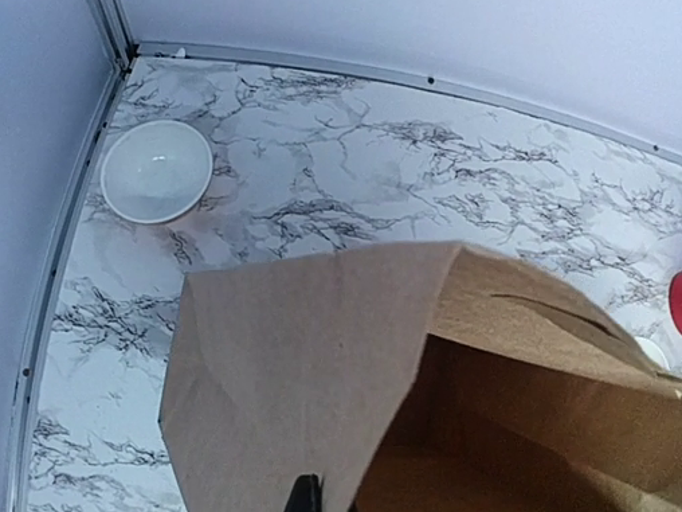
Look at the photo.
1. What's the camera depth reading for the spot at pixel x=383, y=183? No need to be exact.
Relative to the camera, the spot at pixel x=383, y=183 sits at a depth of 51 centimeters.
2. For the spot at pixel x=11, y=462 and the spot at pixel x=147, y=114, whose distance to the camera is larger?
Checking the spot at pixel x=11, y=462 against the spot at pixel x=147, y=114, the farther from the camera turns out to be the spot at pixel x=147, y=114.
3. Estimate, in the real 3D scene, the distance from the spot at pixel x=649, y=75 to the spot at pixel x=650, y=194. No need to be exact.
The 3D distance between the spot at pixel x=649, y=75 and the spot at pixel x=650, y=194 comes to 18 centimeters.
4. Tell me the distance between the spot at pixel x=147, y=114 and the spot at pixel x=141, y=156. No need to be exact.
Straight-line distance, the spot at pixel x=147, y=114 to the spot at pixel x=141, y=156: 9 centimeters.
